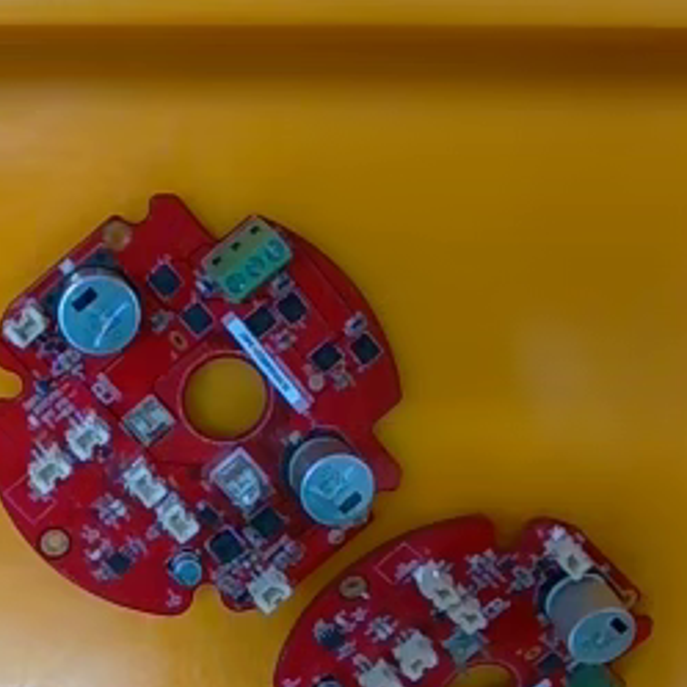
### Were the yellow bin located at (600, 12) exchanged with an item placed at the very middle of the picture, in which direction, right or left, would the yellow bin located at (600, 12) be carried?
left

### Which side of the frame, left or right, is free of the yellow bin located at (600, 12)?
left

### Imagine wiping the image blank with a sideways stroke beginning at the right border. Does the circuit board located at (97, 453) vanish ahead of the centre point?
no

